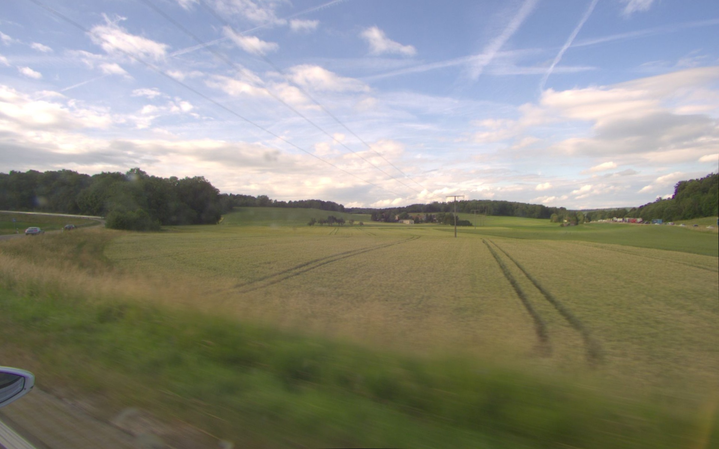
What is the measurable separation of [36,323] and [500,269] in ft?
122

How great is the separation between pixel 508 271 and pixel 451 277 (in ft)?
27.2

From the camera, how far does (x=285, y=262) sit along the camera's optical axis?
4103cm

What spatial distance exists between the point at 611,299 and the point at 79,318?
94.0 ft

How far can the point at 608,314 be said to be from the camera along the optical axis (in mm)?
20543

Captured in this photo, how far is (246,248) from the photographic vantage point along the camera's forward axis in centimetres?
5749

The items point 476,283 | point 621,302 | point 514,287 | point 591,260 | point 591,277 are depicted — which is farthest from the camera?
point 591,260

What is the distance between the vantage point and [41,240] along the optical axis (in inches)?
1867

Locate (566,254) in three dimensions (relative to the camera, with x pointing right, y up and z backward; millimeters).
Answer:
(32622, -3465, -58062)

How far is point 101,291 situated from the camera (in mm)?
7796

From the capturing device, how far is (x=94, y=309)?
750 centimetres

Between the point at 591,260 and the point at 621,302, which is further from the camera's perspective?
the point at 591,260

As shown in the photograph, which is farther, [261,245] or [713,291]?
[261,245]

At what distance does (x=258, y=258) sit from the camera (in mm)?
44770

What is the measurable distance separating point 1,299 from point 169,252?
45.3 meters

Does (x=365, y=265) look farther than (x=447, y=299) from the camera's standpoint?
Yes

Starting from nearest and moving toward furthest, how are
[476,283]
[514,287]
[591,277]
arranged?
1. [476,283]
2. [514,287]
3. [591,277]

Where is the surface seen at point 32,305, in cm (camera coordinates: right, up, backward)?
(-666, -146, -747)

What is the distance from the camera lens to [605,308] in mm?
22323

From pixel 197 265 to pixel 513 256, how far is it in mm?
40228

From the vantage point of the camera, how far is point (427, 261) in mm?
43214

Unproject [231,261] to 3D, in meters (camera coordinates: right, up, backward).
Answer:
(-14.70, -3.30, -42.06)

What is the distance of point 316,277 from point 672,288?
28768 mm
